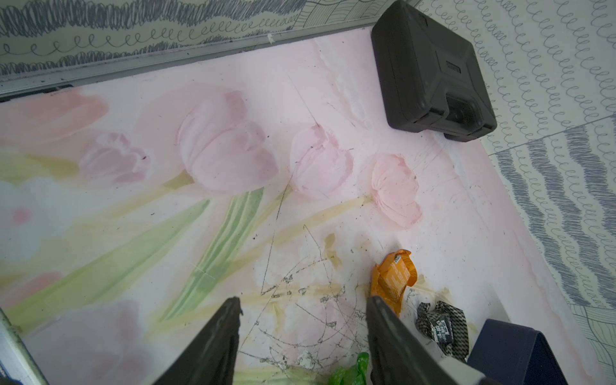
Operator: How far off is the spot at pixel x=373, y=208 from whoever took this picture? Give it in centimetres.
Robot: 29.7 centimetres
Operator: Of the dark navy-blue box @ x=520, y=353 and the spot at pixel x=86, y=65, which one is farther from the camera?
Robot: The dark navy-blue box @ x=520, y=353
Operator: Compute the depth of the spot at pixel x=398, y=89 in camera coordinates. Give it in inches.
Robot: 13.1 inches
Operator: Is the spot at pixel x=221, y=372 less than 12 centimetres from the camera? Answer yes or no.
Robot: Yes
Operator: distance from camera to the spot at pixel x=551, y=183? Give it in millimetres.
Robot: 475 millimetres
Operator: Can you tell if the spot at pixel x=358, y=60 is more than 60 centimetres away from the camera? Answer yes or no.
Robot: No
